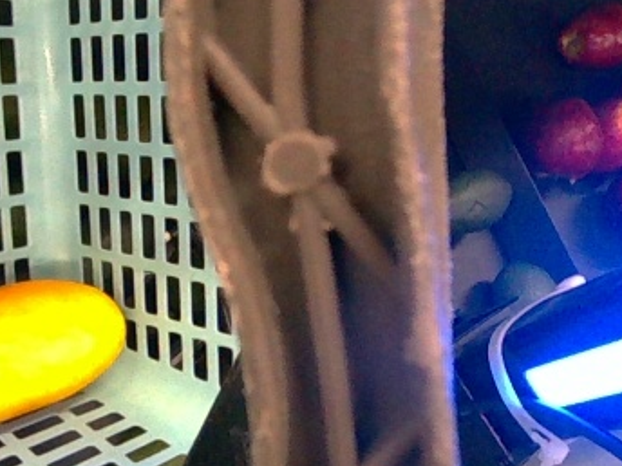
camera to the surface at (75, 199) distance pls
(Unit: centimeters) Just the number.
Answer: 30
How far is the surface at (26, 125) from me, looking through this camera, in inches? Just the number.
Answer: 12
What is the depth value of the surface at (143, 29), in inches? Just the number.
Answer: 11
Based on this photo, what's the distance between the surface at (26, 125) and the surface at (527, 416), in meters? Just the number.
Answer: 0.25
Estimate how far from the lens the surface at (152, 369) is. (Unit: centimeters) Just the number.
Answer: 34
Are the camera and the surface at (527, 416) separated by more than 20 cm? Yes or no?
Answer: Yes
